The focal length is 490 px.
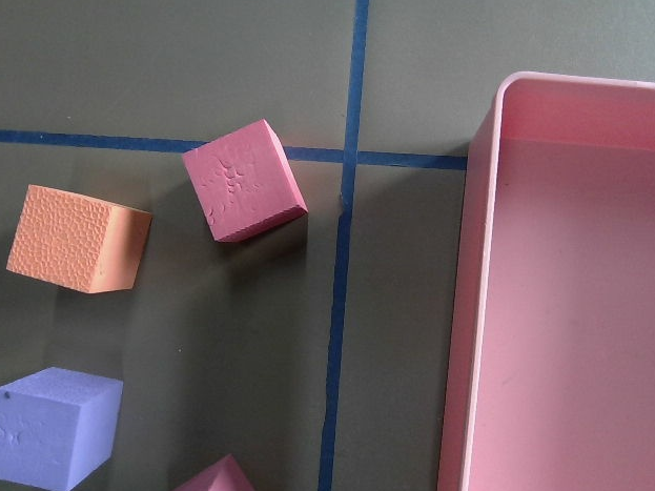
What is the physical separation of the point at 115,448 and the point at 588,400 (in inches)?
14.07

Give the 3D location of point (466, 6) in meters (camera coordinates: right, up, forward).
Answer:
(0.105, 0.180, 0.365)

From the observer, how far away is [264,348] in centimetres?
37.1

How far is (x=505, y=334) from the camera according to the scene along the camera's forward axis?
357mm

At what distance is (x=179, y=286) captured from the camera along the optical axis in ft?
1.23

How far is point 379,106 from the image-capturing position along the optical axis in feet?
1.21

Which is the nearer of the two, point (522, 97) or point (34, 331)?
point (522, 97)

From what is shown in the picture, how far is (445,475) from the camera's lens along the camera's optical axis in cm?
32.6

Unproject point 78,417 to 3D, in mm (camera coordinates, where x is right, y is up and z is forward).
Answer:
(-164, -114, 321)

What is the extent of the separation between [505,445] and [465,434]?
11.6 centimetres

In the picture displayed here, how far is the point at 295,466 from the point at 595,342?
0.24 metres

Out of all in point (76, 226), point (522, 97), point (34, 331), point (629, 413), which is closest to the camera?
point (522, 97)

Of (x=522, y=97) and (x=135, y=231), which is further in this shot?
(x=135, y=231)

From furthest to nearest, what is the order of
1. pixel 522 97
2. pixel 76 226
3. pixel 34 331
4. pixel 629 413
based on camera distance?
pixel 34 331, pixel 629 413, pixel 76 226, pixel 522 97

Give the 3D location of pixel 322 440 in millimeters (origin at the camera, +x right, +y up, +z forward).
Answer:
(-4, -146, 367)

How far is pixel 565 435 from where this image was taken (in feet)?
1.16

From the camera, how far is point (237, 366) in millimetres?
372

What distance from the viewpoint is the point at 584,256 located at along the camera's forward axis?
354mm

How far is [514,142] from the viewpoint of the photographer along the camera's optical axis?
1.177 ft

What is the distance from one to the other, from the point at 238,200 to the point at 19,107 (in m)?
0.22

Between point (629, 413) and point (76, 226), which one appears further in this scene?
point (629, 413)

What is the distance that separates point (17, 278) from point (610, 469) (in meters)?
0.47

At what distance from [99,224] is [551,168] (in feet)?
1.05
